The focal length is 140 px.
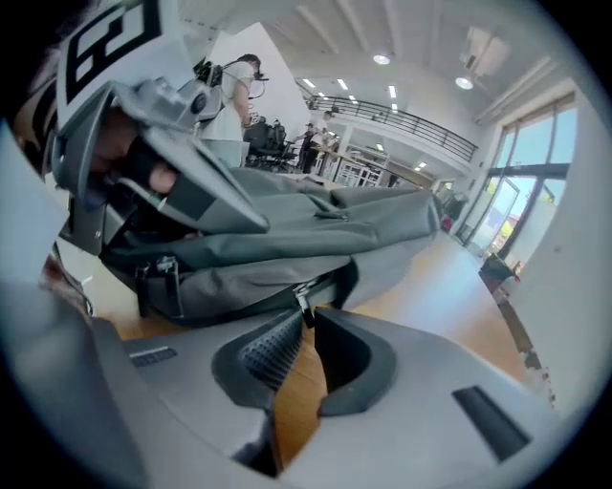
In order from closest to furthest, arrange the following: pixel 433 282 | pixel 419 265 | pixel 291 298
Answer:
pixel 291 298 → pixel 433 282 → pixel 419 265

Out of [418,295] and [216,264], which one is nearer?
[216,264]

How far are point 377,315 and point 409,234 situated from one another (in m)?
0.106

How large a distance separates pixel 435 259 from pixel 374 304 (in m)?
0.358

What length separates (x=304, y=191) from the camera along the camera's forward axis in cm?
31.4

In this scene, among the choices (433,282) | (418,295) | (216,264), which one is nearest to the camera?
(216,264)

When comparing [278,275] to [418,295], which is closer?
[278,275]

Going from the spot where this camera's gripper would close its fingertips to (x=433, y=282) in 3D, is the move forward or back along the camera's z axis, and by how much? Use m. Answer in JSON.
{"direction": "forward", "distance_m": 0.148}

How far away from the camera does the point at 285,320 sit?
0.277 ft

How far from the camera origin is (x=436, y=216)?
14.4 centimetres

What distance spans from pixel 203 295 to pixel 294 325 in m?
0.064

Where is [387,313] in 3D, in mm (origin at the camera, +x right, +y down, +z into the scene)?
(105, 97, 166)

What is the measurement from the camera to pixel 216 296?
81 millimetres

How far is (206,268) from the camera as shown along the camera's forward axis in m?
0.087

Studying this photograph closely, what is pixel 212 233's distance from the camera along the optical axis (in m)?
0.086

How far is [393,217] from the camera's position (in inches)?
5.03

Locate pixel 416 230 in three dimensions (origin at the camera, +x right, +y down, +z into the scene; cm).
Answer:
(11.4, -1.0, 13.2)

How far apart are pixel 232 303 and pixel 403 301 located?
228 millimetres

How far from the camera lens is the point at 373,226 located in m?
0.118

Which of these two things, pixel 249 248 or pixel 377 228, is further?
pixel 377 228

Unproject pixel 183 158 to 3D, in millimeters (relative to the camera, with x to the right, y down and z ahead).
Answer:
(-62, -41, 53)

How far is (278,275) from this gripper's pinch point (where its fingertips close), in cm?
3.6

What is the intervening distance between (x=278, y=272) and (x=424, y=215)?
6.44 inches

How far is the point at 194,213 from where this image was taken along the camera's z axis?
0.070 meters

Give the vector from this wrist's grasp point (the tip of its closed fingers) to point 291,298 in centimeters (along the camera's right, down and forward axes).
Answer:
(-0.6, -0.7, 0.2)

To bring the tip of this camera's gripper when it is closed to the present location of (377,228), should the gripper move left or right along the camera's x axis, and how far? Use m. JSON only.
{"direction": "right", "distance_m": 0.066}
